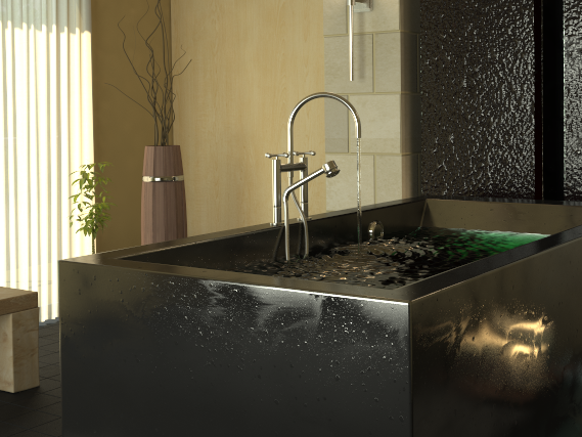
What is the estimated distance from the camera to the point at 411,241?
11.5 feet

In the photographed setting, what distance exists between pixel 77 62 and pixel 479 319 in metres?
3.62

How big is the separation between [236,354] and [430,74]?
8.60 ft

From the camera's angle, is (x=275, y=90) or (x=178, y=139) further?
(x=178, y=139)

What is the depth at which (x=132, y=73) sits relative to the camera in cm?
554

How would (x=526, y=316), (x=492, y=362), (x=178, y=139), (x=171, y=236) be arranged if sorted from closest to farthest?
(x=492, y=362) → (x=526, y=316) → (x=171, y=236) → (x=178, y=139)

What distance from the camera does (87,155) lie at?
5.25m

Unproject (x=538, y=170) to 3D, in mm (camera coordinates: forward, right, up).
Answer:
(4171, 1150, 222)

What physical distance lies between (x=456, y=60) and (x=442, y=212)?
0.84m

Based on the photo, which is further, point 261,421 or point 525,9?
point 525,9

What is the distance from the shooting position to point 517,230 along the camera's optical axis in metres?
3.70

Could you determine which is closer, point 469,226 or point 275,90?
point 469,226

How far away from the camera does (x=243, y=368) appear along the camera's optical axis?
6.96 ft

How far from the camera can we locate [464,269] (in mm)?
2201

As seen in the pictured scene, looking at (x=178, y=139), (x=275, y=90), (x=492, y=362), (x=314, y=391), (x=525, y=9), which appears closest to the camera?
(x=314, y=391)

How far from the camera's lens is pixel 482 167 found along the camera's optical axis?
14.1 feet

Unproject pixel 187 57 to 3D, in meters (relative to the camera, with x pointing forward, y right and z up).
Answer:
(5.72, -0.66, 1.02)

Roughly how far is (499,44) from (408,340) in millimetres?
2655

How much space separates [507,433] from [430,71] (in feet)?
8.05

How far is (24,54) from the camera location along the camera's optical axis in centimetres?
486

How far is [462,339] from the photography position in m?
2.06

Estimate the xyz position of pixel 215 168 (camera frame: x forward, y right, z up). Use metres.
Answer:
(5.68, -0.47, 0.31)

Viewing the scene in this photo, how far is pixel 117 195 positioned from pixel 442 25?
89.6 inches
